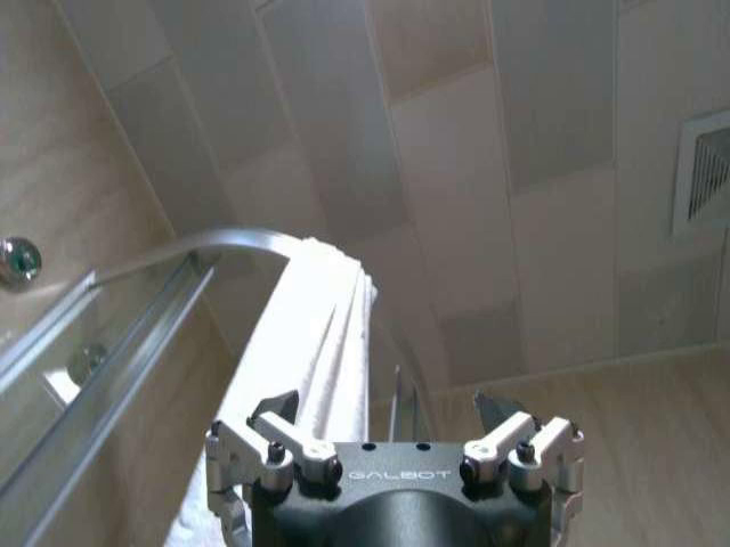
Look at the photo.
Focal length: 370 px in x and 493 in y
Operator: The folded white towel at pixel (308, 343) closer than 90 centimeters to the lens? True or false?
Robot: true
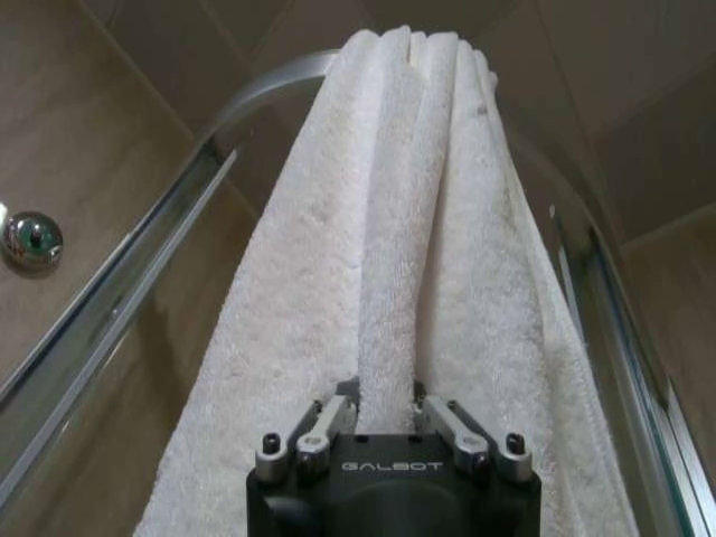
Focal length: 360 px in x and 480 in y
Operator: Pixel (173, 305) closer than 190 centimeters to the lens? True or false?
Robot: true
